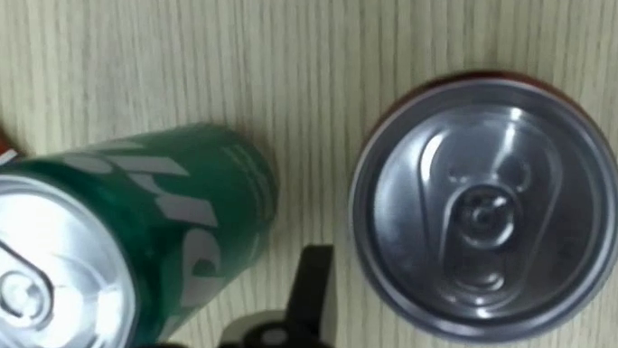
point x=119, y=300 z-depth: 0.149 meters
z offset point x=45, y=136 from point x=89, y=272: 0.118 meters
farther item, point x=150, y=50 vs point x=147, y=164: point x=150, y=50
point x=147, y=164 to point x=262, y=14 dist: 0.086 meters
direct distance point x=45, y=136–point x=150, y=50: 0.054 meters
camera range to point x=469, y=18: 0.226 meters
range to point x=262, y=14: 0.242 meters
